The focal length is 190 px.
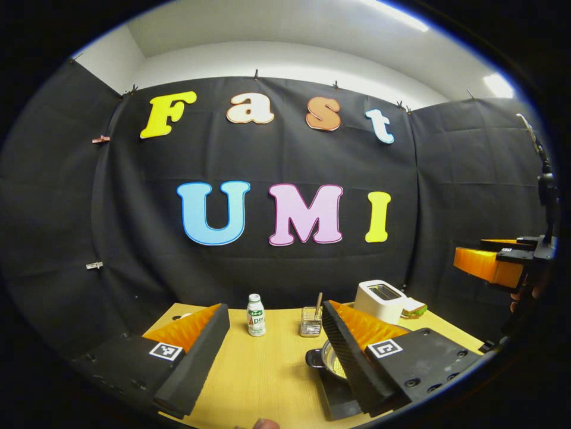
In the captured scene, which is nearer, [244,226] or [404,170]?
[244,226]

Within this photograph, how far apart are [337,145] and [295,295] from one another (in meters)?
0.903

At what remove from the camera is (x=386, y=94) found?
3.280 feet

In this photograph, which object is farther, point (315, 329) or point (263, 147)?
point (263, 147)

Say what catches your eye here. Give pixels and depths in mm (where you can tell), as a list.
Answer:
- table (265, 369)
- bottle (256, 316): 543 mm
- pot (328, 359)

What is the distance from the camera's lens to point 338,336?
0.292 ft

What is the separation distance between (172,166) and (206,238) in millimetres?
421

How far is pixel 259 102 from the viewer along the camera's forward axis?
83.8cm

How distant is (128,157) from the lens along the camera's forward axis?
2.279ft

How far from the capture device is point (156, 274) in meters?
0.712

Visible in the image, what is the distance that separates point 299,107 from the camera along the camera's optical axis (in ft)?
2.866

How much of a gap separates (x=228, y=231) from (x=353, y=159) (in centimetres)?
74.4

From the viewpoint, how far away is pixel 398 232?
0.969 m

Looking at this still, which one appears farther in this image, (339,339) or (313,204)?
(313,204)

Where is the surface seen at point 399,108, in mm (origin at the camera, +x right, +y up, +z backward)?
(840, 859, -986)

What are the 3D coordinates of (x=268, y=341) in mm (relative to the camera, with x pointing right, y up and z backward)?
(-48, -502, -523)

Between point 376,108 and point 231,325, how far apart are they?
1.561m

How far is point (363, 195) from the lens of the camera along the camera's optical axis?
3.056 ft
